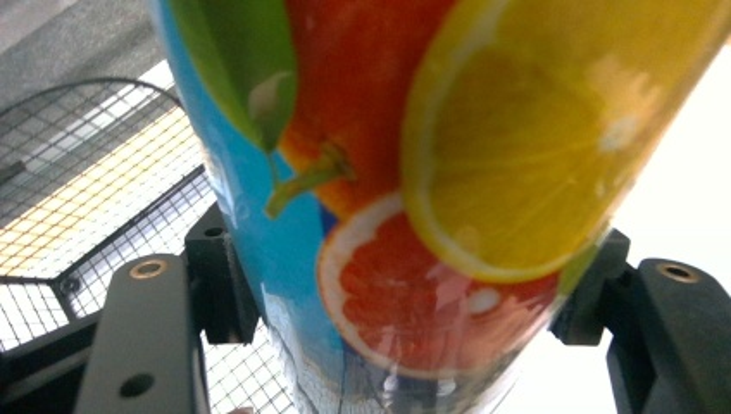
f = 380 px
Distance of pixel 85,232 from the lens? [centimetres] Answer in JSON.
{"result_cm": 32.4}
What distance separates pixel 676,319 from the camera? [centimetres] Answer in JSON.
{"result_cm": 6.0}
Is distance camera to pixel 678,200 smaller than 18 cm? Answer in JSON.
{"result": false}
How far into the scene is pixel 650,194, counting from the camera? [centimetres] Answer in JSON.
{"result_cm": 33.8}
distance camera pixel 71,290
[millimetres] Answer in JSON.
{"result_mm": 336}
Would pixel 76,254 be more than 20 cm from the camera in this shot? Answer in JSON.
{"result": true}
